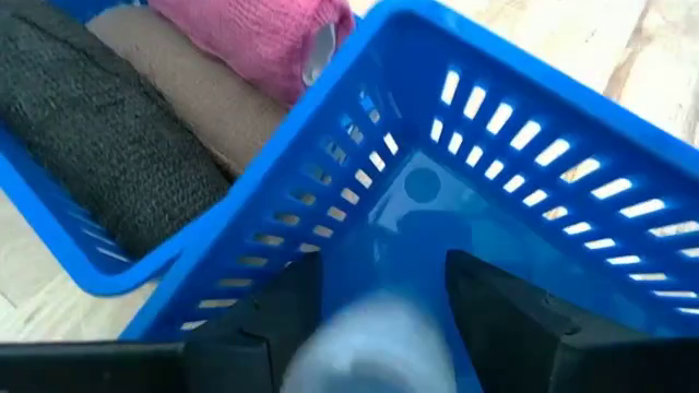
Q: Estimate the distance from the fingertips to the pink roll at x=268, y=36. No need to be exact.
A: 3 in
